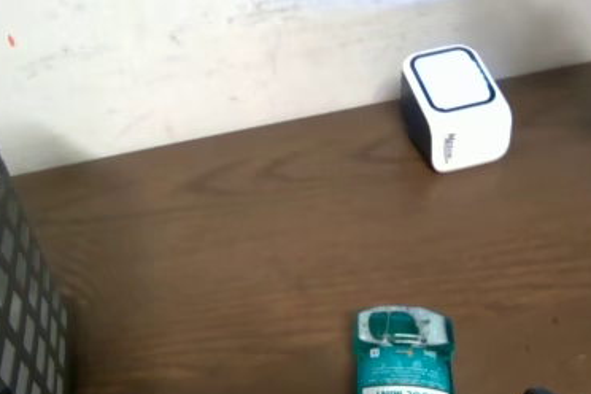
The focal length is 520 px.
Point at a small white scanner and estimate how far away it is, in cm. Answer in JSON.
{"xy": [455, 108], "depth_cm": 53.3}
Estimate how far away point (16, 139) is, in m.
0.649
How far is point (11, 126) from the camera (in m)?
0.637
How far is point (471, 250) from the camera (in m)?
0.478
